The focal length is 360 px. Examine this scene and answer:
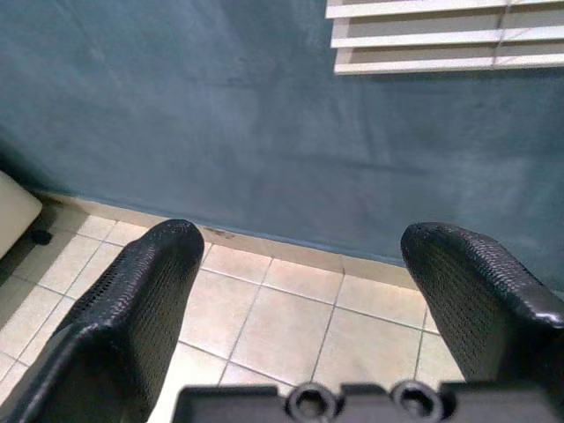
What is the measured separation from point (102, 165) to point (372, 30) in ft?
2.462

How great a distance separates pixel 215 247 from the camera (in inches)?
38.58

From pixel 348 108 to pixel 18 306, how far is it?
1.110 metres

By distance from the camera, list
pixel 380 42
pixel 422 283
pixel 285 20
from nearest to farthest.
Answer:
pixel 422 283 → pixel 380 42 → pixel 285 20

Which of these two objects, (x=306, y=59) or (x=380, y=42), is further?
(x=306, y=59)

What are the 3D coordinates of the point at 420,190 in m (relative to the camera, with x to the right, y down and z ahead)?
(0.208, -0.025, 0.531)

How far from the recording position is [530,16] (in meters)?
0.275

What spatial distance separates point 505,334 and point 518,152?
437 mm

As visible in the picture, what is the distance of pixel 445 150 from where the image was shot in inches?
17.83

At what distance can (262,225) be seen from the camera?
2.744 feet

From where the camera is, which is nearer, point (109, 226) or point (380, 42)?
point (380, 42)

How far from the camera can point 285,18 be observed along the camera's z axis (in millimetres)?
383

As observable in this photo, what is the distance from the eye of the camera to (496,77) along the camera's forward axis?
1.167 ft

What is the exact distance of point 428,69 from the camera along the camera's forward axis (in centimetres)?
33.0

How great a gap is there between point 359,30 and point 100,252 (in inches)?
39.92

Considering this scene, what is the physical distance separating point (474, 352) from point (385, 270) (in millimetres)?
739

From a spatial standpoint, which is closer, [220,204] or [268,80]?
[268,80]

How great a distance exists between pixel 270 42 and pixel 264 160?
0.228 meters

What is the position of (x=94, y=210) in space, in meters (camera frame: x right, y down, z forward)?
(-0.591, 0.009, 1.133)

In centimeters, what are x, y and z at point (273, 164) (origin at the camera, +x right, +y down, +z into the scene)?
(-1.2, -7.3, 61.1)

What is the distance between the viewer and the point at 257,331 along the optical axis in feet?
2.723

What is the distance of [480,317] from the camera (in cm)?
6.9

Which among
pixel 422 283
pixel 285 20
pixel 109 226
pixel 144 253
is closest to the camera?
pixel 144 253
